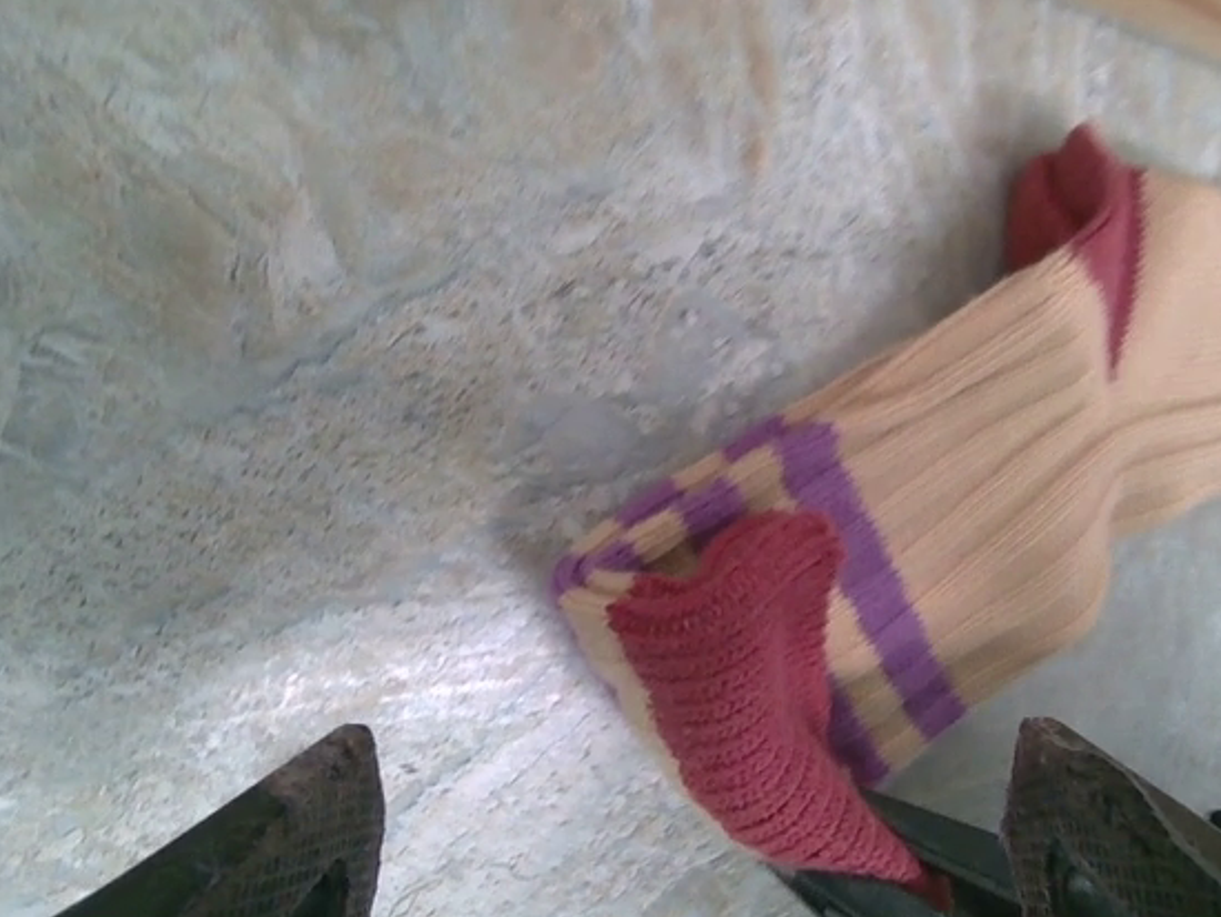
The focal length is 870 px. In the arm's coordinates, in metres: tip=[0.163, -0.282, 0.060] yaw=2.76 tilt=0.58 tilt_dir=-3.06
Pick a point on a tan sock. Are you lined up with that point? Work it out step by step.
Tan sock: at (1188, 345)
Spot straight below the gripper: (526, 607)
Gap right in the picture ≈ 0.154 m
Gap up in the picture ≈ 0.036 m
Picture right, in the arm's axes = (cos(yaw), sin(yaw)) = (cos(2.76), sin(2.76)) = (-0.928, 0.372)
Picture up, in the arm's axes = (-sin(yaw), cos(yaw)) = (-0.372, -0.928)
Move = gap right × picture right + gap up × picture up = 0.154 × (-0.928, 0.372) + 0.036 × (-0.372, -0.928) = (-0.156, 0.024) m
Goal = tip + move = (0.163, -0.282) + (-0.156, 0.024) = (0.007, -0.258) m
Distance to move = √((-0.156)² + 0.024²) = 0.158 m
Lined up (within 0.02 m)? 0.158 ≥ 0.02, so no
